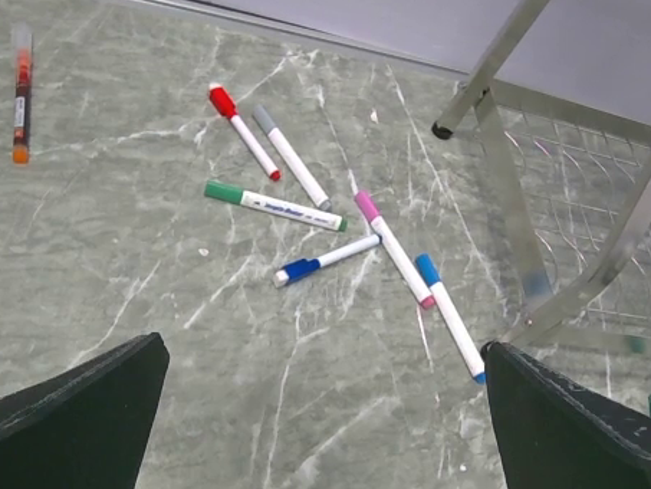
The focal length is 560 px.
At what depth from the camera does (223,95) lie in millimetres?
525

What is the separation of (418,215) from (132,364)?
434 mm

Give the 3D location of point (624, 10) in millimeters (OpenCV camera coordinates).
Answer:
(346, -269, 653)

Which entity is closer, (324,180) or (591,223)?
(324,180)

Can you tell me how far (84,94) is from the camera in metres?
0.485

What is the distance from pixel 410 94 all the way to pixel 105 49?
31.3 centimetres

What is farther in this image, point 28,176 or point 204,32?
point 204,32

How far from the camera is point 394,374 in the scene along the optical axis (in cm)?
43.3

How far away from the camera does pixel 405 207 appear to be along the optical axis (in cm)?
53.8

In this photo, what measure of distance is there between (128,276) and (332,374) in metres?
0.164

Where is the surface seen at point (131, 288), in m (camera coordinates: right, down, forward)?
(-0.138, 0.032, 0.403)

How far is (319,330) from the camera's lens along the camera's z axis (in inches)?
17.07

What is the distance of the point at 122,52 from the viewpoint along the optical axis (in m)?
0.526

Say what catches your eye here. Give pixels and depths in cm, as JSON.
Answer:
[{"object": "worktop", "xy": [249, 412], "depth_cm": 38.0}]

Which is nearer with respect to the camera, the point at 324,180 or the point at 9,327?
the point at 9,327

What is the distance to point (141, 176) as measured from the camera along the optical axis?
458mm

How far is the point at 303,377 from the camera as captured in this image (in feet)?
1.336

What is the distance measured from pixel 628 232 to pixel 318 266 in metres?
0.226
